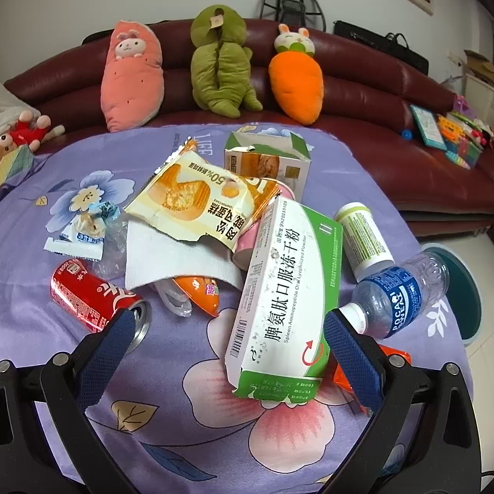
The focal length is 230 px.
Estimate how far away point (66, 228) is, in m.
0.20
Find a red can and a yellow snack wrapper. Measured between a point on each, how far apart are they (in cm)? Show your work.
Red can: pixel (92, 299), depth ≈ 16.2 cm
Yellow snack wrapper: pixel (193, 198), depth ≈ 21.2 cm
Gap across the image ≈ 11.6 cm
Depth gap = 21.2 − 16.2 = 5.0 cm
Total distance = √(gap across the image² + depth gap²) = √(11.6² + 5.0²) = 12.6 cm
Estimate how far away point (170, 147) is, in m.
0.44
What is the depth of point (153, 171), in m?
0.38
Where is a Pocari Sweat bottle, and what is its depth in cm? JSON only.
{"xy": [391, 297], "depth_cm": 15.8}
